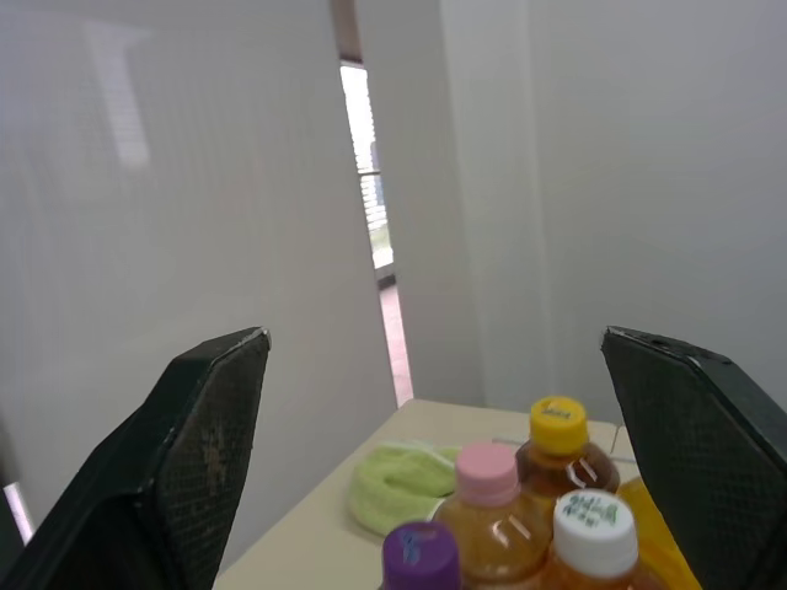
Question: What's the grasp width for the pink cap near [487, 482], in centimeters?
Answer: My estimate is 2.8 centimeters.

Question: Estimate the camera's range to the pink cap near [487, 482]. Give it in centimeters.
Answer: It's 22.4 centimeters away.

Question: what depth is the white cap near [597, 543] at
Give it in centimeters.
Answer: Approximately 18.1 centimeters.

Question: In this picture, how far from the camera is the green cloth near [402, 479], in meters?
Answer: Depth: 0.576 meters.

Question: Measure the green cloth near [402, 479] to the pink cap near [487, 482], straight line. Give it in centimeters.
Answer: 37.8 centimeters or so.

